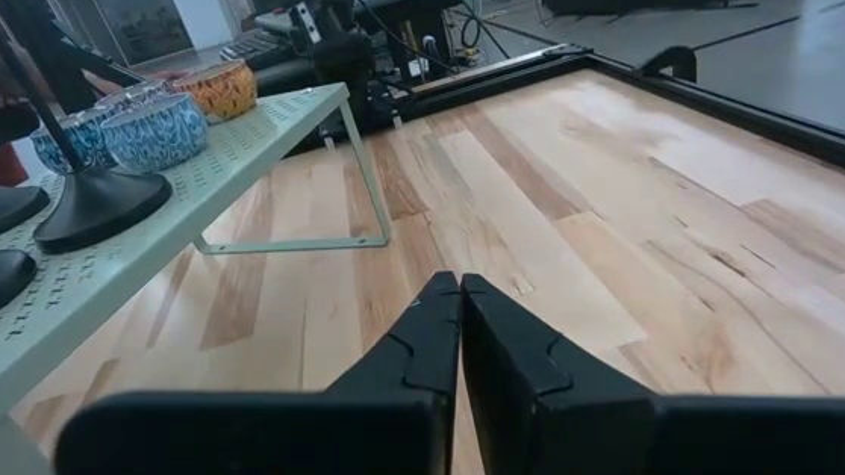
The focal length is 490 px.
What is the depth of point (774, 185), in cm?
38.8
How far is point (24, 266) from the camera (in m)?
0.212
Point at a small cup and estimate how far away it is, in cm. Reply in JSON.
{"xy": [155, 136], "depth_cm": 30.4}
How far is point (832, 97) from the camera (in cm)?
214.5
